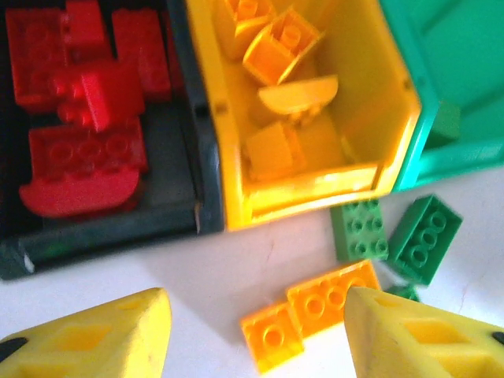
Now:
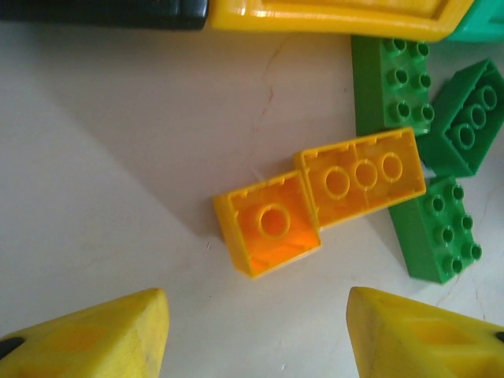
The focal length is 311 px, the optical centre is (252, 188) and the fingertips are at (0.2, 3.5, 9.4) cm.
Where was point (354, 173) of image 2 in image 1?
[328, 298]
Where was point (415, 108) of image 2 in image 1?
[372, 243]
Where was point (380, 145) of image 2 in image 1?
[346, 275]
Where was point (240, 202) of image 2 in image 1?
[251, 328]
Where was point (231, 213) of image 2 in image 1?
[246, 335]
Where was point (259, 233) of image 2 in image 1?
[264, 346]
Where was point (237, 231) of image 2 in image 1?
[250, 346]
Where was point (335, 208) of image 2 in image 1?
[315, 324]
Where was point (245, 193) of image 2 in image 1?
[253, 322]
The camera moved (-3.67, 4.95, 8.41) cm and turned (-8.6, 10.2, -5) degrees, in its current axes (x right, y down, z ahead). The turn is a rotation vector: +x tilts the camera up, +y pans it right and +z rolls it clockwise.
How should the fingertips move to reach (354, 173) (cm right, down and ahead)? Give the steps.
Same point in image 1: (328, 298)
Lens distortion: small
Corrected for the turn = (328, 298) rotated by (8.6, -10.2, 5) degrees = (262, 249)
Disparity in x = 262 - 354 = -92 px
Pixels from centre = 262 - 252 = 10 px
Depth = (focal length * move right - pixels from centre * move ahead) / disparity = (311 * (-3.67) - 10 * 8.41) / (-92) = (-1141.37 - 84.1) / (-92) = -1225.47 / (-92) = 13.3 cm
Right of the camera = (x - centre x) * depth / focal length = (354 - 252) * 13.3 / 311 = 4.4 cm
Down from the camera = (y - centre y) * depth / focal length = (173 - 188) * 13.3 / 311 = -0.6 cm
Offset = (right, down, depth) - fingertips = (4.4, -0.6, 13.3) - (0.2, 3.5, 9.4) = (4.2, -4.1, 3.9) cm
If I closed now, would that point be between the fingertips? no
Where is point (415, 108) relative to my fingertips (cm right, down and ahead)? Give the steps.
Same point in image 1: (372, 243)
Lens distortion: small
Corrected for the turn = (372, 243) rotated by (8.6, -10.2, 5) degrees = (308, 201)
Disparity in x = 308 - 415 = -107 px
Pixels from centre = 308 - 252 = 56 px
Depth = (focal length * move right - pixels from centre * move ahead) / disparity = (311 * (-3.67) - 56 * 8.41) / (-107) = (-1141.37 - 470.96) / (-107) = -1612.33 / (-107) = 15.1 cm
Right of the camera = (x - centre x) * depth / focal length = (415 - 252) * 15.1 / 311 = 7.9 cm
Down from the camera = (y - centre y) * depth / focal length = (108 - 188) * 15.1 / 311 = -3.9 cm
Offset = (right, down, depth) - fingertips = (7.9, -3.9, 15.1) - (0.2, 3.5, 9.4) = (7.7, -7.4, 5.7) cm
If I closed now, would that point be between the fingertips? no
